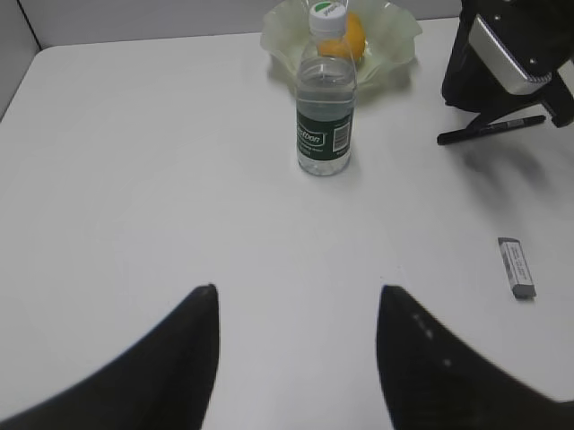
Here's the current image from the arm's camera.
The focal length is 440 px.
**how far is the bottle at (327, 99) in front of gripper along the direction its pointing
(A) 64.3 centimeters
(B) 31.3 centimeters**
B

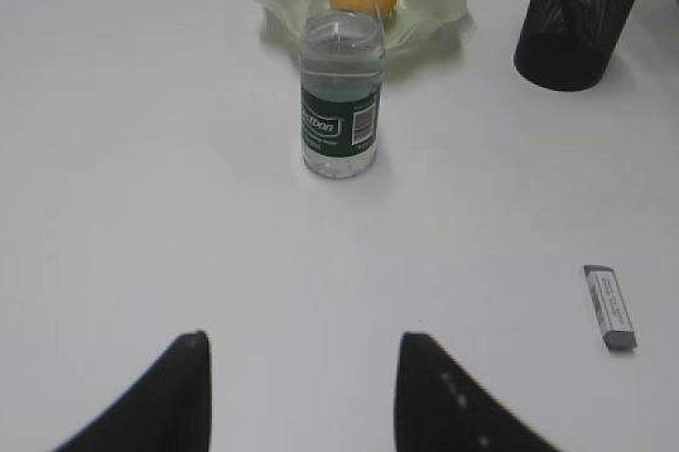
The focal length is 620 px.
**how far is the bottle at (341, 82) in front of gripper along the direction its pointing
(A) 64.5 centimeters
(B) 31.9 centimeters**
B

